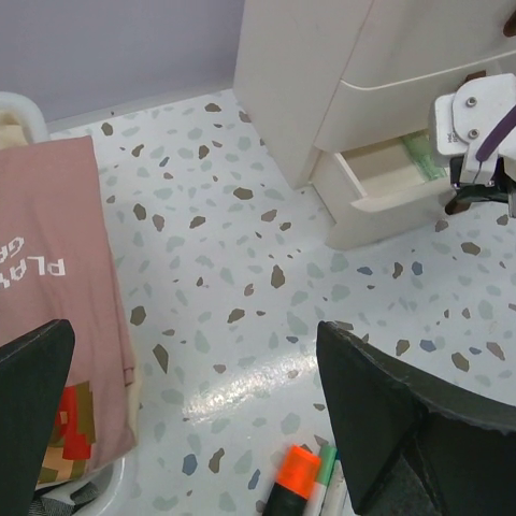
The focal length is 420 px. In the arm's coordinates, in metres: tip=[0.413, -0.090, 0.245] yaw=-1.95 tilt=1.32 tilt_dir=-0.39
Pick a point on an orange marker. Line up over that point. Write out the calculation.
Orange marker: at (294, 484)
Going straight down, the gripper lands at: (191, 415)
Error right in the image ≈ 0.081 m
Error up in the image ≈ -0.053 m
Image right, in the arm's axes = (cos(yaw), sin(yaw)) = (cos(-1.95), sin(-1.95)) = (-0.370, -0.929)
Image up, in the arm's axes = (-sin(yaw), cos(yaw)) = (0.929, -0.370)
Move = error right × image right + error up × image up = 0.081 × (-0.370, -0.929) + (-0.053) × (0.929, -0.370) = (-0.079, -0.056) m
Goal = tip + move = (0.413, -0.090) + (-0.079, -0.056) = (0.334, -0.146) m
Distance to move = √((-0.079)² + (-0.056)²) = 0.097 m
Lined up before moving (within 0.02 m)? 0.097 ≥ 0.02, so no
